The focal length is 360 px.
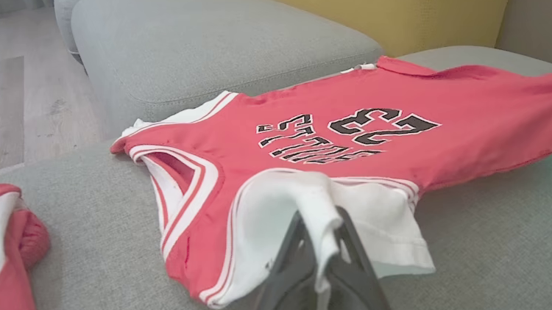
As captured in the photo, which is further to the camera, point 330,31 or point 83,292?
point 330,31

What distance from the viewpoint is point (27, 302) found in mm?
215

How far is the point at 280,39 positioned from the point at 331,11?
31.8 centimetres

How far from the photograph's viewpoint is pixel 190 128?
0.400m

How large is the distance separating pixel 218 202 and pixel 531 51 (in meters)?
0.945

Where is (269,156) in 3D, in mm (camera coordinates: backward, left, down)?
(-330, 5, 1)

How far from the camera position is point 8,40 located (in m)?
2.311

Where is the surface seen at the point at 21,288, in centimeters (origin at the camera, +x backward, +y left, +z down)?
(-21.7, 14.7, 7.8)

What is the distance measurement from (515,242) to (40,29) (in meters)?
2.901

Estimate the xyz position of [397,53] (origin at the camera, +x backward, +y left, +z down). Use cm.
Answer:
(-84.0, -28.4, -23.9)

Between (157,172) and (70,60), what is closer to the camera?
(157,172)

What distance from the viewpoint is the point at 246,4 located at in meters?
1.080

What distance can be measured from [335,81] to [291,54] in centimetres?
24.3

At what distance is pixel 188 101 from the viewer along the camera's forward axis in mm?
629

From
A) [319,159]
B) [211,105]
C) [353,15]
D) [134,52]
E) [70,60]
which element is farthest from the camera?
[70,60]

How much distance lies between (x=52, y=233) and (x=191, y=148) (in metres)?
0.132

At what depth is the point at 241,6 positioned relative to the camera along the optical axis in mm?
1055

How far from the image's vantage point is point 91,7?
1.233 meters

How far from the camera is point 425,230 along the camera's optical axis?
10.25 inches

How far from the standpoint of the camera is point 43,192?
0.344m

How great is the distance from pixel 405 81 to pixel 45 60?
6.504 ft

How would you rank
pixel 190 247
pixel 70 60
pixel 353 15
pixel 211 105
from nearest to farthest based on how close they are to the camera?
pixel 190 247, pixel 211 105, pixel 353 15, pixel 70 60

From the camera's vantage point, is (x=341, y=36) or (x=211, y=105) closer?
(x=211, y=105)
